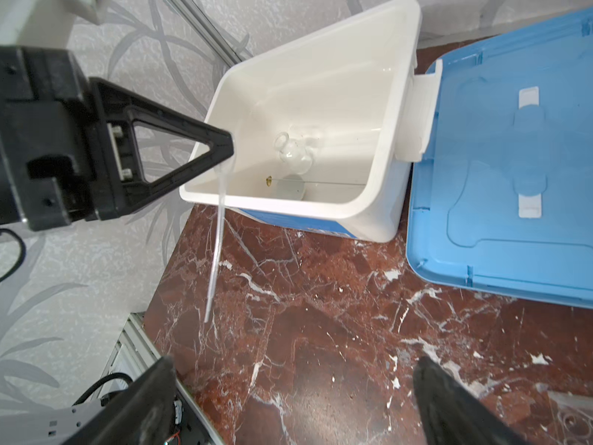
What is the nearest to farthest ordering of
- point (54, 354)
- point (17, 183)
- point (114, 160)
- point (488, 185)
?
1. point (17, 183)
2. point (114, 160)
3. point (488, 185)
4. point (54, 354)

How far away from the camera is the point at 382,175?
0.217m

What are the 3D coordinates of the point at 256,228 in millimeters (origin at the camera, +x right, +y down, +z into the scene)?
(-86, 13, 525)

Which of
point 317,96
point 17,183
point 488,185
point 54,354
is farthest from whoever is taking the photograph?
point 54,354

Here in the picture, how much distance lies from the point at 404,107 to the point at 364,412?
335 mm

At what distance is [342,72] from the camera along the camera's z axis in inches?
14.04

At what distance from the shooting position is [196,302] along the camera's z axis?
1.808ft

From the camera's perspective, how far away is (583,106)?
29.5 centimetres

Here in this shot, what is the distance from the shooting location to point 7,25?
108 mm

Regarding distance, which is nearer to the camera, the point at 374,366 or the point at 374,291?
the point at 374,366

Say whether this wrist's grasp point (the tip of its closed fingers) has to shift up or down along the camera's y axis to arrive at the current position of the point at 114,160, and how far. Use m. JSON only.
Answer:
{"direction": "up", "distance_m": 0.081}

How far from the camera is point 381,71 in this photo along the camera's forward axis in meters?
0.331

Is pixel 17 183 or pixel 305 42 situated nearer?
pixel 17 183

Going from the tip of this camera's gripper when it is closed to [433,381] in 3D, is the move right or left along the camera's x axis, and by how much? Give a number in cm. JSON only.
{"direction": "right", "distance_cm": 4.7}

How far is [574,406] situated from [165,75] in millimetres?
864

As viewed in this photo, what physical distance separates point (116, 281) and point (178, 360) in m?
0.280

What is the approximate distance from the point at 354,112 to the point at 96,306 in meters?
0.736

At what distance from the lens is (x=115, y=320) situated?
65.9 centimetres

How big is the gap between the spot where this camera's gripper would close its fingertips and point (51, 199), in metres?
0.113

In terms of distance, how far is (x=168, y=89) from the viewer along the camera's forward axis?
638mm

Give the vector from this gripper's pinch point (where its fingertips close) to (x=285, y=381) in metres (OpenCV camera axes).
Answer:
(-0.014, 0.178, 0.290)

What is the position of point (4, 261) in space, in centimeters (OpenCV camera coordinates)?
(-58.4, 7.2, 48.4)

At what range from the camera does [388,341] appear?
1.077ft

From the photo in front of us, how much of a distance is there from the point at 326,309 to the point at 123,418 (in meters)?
0.342

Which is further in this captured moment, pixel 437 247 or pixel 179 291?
pixel 179 291

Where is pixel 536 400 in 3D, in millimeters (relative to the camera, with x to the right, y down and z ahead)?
(230, 160, 245)

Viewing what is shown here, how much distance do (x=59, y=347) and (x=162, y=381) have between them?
757mm
